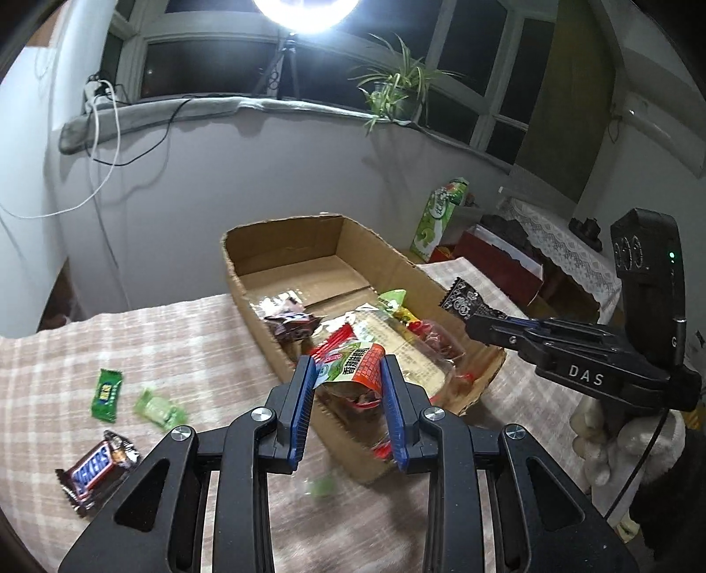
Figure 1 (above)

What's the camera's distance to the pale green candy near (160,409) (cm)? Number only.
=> 15.4
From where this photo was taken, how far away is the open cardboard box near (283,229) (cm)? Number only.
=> 29.9
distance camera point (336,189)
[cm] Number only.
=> 68.3
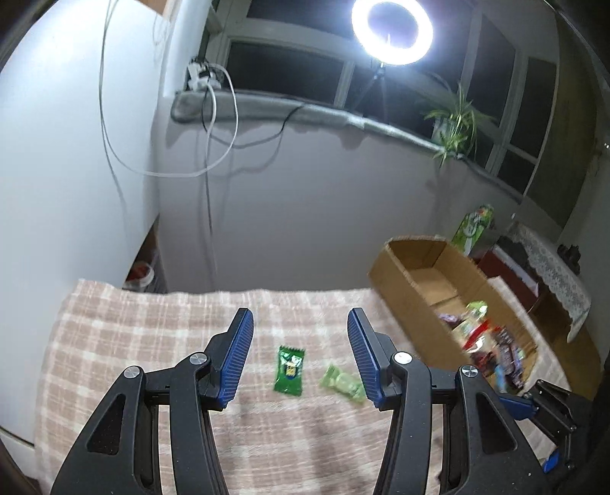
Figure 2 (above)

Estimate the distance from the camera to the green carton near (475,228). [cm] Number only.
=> 75.1
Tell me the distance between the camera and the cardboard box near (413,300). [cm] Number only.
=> 23.5
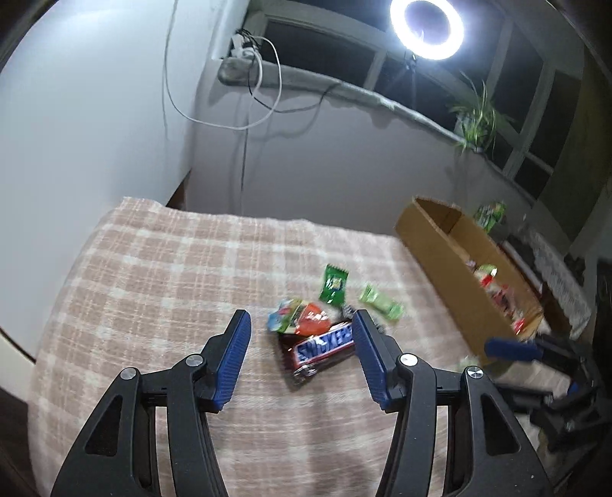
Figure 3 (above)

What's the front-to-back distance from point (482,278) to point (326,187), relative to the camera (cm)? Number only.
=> 43.9
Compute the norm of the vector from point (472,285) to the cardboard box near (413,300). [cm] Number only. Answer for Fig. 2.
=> 16.8
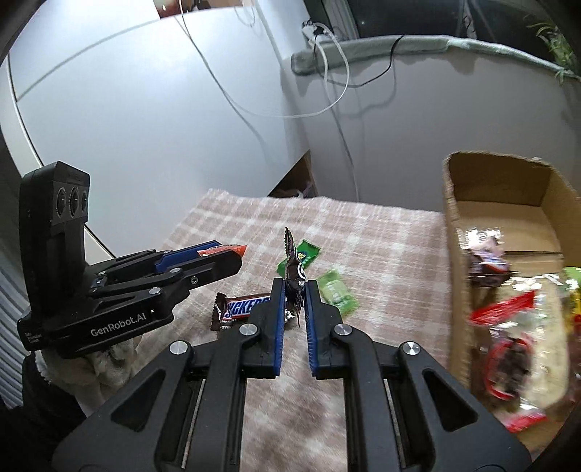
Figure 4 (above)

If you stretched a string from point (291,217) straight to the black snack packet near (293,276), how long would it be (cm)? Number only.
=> 15.8
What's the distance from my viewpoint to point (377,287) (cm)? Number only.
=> 18.0
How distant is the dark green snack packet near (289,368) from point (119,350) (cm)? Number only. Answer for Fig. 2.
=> 16.5
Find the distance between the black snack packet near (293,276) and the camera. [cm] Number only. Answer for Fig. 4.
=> 12.6
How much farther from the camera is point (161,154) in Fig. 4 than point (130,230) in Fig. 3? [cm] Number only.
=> 13.1
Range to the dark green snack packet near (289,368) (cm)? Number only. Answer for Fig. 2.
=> 19.2
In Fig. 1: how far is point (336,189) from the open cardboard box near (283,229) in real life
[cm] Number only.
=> 43.6
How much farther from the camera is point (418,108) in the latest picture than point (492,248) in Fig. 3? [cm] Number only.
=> 11.6
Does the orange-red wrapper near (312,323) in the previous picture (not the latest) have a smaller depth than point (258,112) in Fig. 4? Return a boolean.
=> true
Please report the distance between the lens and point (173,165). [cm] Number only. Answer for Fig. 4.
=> 35.4
